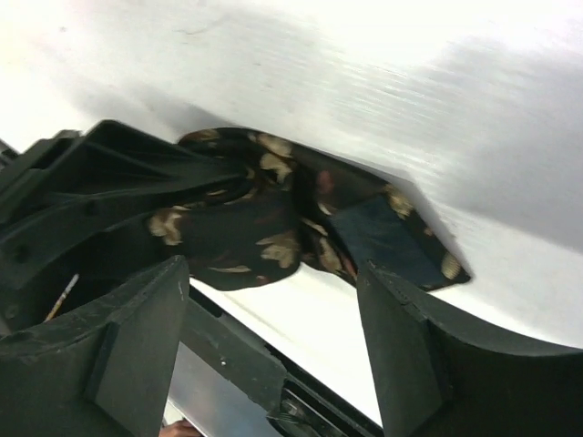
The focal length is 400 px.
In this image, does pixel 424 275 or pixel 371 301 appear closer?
pixel 371 301

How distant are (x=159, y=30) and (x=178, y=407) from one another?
0.790 meters

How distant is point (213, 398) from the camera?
584 mm

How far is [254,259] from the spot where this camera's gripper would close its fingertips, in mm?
47

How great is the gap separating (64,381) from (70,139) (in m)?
0.169

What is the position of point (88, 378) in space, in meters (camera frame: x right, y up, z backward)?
(-0.037, -0.029, -0.070)

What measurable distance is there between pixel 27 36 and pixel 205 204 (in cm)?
25.9

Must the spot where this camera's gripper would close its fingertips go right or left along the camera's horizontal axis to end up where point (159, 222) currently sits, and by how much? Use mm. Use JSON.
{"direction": "left", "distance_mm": 54}

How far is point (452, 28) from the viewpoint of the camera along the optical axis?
129 millimetres

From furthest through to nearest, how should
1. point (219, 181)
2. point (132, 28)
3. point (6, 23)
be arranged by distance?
point (6, 23) → point (132, 28) → point (219, 181)

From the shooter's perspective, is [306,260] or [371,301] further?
[306,260]

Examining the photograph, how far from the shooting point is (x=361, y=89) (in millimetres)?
161

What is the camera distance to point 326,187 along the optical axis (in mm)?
192

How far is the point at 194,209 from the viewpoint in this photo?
7.05 inches

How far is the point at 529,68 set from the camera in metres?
0.122

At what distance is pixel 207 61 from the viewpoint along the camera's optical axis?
0.675ft

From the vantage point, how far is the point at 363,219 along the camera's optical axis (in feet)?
0.614

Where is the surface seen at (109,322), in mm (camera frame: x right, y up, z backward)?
(-39, -22, -83)

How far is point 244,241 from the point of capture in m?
0.187

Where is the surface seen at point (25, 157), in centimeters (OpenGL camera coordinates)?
(-12.6, 2.9, -18.1)

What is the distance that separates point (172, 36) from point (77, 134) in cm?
7.3

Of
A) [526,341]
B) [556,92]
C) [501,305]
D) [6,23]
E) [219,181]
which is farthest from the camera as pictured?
[6,23]

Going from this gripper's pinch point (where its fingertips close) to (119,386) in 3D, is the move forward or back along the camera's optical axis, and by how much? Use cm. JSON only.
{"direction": "back", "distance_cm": 6.6}

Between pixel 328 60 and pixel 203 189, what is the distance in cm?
8.5

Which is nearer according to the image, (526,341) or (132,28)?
(526,341)

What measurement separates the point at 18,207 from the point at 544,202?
19.5 cm

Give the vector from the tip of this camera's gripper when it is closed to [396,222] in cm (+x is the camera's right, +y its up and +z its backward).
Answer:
(5.4, 1.6, -2.8)
